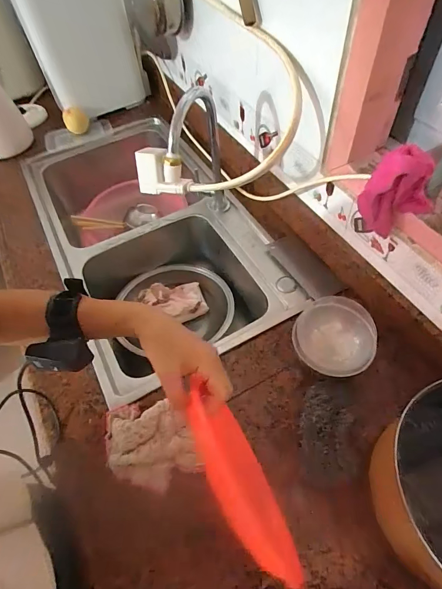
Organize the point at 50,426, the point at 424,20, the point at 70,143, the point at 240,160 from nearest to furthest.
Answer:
the point at 424,20, the point at 50,426, the point at 240,160, the point at 70,143

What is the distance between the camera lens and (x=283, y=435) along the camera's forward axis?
532 mm

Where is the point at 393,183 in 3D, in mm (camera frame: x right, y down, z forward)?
(228, -147, 471)

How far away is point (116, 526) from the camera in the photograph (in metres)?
0.49

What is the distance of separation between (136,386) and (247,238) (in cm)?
36.8

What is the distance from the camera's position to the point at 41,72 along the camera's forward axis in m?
1.04

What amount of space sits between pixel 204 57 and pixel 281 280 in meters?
0.57

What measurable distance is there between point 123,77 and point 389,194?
2.890 ft

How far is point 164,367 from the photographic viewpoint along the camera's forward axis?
1.235 ft

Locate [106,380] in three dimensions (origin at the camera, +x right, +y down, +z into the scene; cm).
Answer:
(-19.3, 14.5, 60.1)

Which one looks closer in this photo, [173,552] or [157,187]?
[173,552]

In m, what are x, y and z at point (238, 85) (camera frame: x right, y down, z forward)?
(0.040, -0.482, 0.821)

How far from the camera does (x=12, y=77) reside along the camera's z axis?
105.5cm

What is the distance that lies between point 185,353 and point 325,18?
0.59m

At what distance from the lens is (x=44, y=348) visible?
0.39 meters

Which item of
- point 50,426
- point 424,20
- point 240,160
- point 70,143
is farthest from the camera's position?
point 70,143

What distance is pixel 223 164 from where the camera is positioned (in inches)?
36.08

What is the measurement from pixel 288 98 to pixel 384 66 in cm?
29.0

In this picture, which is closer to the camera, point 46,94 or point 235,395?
point 235,395

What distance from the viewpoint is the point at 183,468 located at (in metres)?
0.52

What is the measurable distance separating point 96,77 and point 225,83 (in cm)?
41.9

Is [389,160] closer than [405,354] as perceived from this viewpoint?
Yes

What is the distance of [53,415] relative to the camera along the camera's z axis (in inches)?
22.50
